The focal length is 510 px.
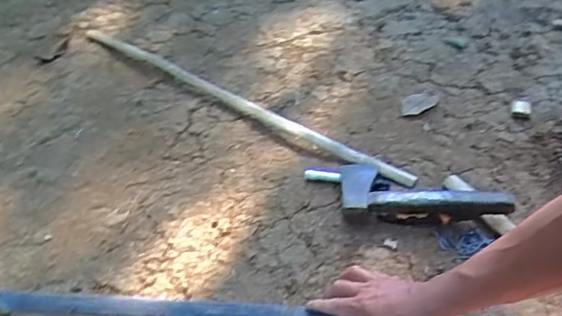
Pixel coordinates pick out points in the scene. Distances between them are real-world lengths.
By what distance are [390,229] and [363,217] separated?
4.5 centimetres

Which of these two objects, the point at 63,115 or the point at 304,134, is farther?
the point at 63,115

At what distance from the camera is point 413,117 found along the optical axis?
3.260ft

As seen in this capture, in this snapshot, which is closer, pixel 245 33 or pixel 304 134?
pixel 304 134

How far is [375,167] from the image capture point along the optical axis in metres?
0.887

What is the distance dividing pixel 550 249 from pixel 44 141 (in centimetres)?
93.5

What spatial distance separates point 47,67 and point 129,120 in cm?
35.8

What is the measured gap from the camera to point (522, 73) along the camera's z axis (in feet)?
3.568

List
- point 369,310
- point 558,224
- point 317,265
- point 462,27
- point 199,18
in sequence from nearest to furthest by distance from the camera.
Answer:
1. point 558,224
2. point 369,310
3. point 317,265
4. point 462,27
5. point 199,18

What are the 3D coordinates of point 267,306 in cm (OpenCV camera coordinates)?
(-1.8, 20.0, 69.5)

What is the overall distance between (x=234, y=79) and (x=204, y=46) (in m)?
0.182

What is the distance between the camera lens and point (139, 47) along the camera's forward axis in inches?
49.66

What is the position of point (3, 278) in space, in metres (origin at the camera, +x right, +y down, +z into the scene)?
(-0.437, 0.189, 0.810)

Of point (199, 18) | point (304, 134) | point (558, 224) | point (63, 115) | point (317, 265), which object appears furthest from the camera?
point (199, 18)

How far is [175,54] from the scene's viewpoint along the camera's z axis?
123.5 centimetres

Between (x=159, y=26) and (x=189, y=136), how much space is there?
48.1cm

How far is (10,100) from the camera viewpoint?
1171 mm

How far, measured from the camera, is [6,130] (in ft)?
3.605

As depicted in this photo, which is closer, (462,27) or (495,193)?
(495,193)

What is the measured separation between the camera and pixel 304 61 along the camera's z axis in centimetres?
115.3

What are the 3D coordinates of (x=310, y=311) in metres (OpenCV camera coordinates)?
(0.039, 0.202, 0.675)

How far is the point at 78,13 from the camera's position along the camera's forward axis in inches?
57.30

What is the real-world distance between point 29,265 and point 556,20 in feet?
4.107
